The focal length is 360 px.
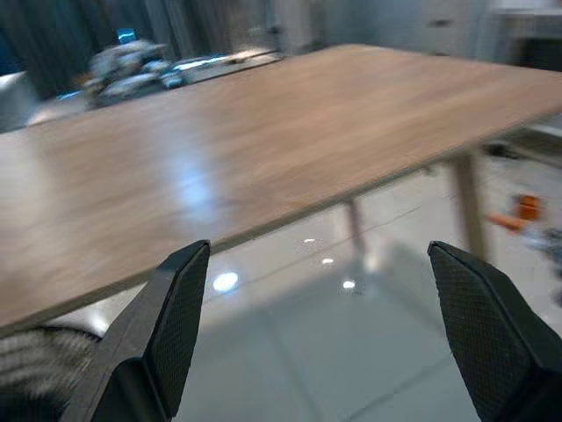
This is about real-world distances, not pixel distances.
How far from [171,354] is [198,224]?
0.276 metres

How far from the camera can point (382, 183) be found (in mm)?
380

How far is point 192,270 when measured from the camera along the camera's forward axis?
89 mm

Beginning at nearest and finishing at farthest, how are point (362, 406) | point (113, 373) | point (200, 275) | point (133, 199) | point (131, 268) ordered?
point (113, 373), point (200, 275), point (131, 268), point (133, 199), point (362, 406)

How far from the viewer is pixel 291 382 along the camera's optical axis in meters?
0.855

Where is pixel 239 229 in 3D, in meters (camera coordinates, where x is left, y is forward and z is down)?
(0.038, 0.328, 0.022)

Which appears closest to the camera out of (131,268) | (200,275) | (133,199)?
(200,275)

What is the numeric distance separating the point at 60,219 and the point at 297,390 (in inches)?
26.45

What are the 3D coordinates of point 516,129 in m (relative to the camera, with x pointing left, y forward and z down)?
(-0.287, 0.433, -0.092)

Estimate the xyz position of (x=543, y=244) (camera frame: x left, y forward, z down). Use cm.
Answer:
(-79.2, 107.0, 11.9)

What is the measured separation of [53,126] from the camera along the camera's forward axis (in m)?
0.820

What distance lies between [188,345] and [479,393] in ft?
0.220

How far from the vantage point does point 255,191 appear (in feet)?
1.249

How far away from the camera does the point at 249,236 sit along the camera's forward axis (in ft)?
1.077

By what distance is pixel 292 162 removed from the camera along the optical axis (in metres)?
0.426

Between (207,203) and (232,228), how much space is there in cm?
5.8

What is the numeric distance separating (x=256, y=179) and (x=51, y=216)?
0.238 m

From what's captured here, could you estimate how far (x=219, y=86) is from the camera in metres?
0.837

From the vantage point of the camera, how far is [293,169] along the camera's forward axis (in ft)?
1.348

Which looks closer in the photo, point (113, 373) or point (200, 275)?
point (113, 373)

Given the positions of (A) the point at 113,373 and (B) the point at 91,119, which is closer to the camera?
(A) the point at 113,373

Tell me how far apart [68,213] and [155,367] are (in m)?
0.406

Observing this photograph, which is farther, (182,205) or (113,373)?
(182,205)
